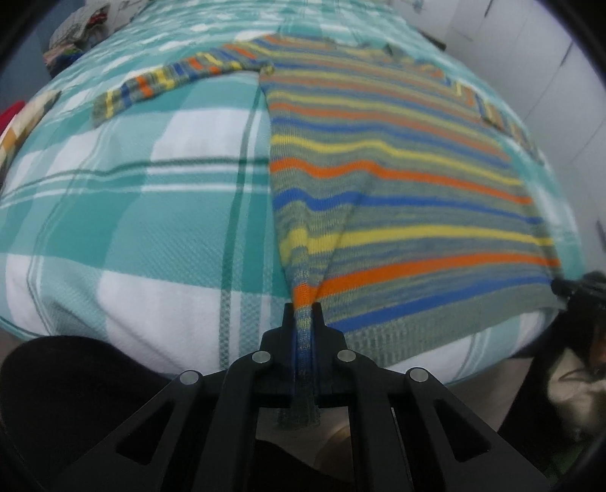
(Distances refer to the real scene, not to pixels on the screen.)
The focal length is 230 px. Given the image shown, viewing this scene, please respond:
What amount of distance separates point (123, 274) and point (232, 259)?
7.0 centimetres

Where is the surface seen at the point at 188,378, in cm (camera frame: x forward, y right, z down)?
(6.2, -3.7, 4.2)

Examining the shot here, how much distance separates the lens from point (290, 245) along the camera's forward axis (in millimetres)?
125

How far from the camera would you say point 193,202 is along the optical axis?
0.135m

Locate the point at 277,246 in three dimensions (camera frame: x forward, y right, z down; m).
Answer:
(0.130, -0.013, -0.002)

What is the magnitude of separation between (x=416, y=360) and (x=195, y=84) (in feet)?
1.099

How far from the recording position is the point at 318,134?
0.564 ft

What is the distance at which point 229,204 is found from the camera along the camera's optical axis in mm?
138

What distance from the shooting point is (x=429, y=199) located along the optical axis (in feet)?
0.521

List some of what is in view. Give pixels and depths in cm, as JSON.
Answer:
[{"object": "striped sweater", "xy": [398, 159], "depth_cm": 17.2}]

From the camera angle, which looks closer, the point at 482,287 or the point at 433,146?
the point at 482,287

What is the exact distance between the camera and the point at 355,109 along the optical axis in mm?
200

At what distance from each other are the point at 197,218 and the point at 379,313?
12.0 cm

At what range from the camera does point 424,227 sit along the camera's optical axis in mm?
148

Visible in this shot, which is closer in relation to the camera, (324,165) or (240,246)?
(240,246)

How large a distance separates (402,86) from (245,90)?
0.738ft

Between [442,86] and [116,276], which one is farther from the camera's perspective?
[442,86]

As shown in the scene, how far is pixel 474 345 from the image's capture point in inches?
4.95
